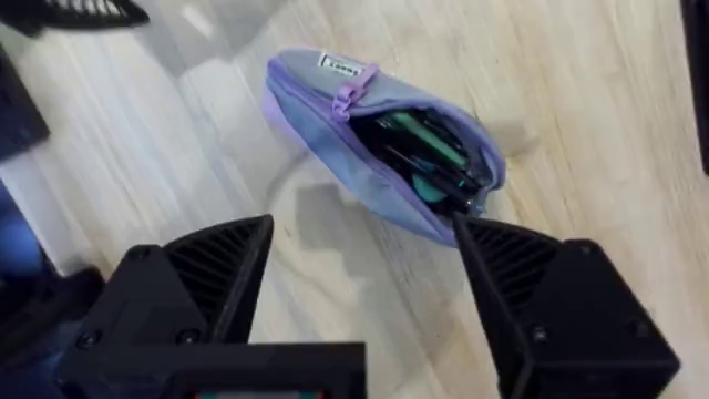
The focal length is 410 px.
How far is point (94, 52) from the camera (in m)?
0.377
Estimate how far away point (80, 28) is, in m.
0.238
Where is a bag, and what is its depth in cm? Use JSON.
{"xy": [334, 100], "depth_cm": 28.4}
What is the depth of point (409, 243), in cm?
40.0
